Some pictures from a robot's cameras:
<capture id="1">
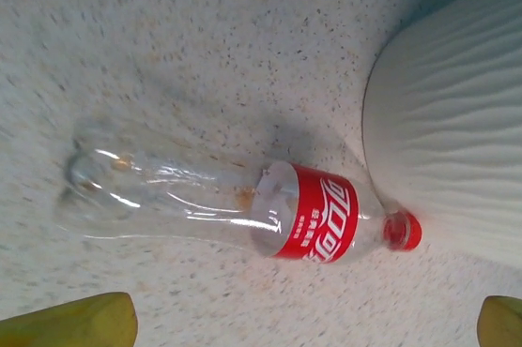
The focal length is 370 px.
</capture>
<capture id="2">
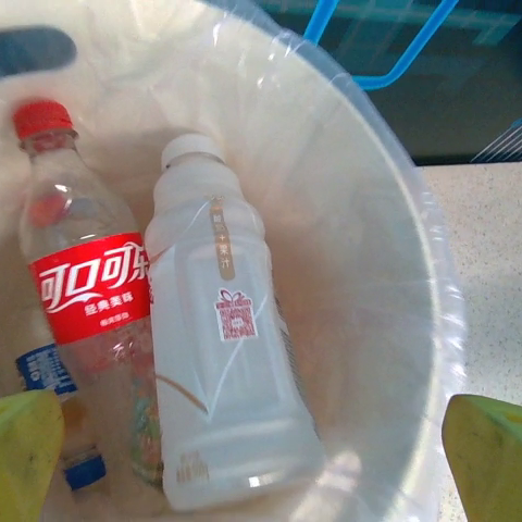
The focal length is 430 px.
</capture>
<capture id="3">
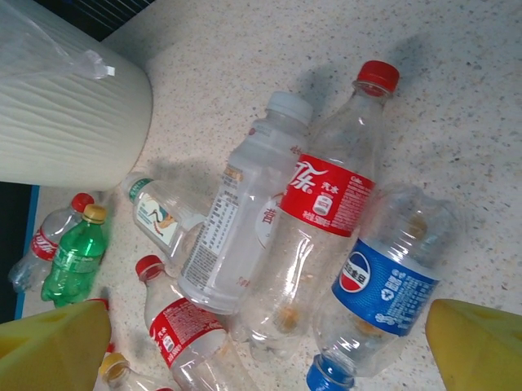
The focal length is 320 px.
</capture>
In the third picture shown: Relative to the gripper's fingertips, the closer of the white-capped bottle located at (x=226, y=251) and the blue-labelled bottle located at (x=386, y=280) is the blue-labelled bottle.
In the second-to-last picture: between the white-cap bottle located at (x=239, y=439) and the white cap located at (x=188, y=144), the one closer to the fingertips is the white-cap bottle.
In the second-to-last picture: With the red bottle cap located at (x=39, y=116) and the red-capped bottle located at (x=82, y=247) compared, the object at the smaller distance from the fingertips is the red-capped bottle.
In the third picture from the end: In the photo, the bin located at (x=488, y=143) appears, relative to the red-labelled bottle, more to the right.
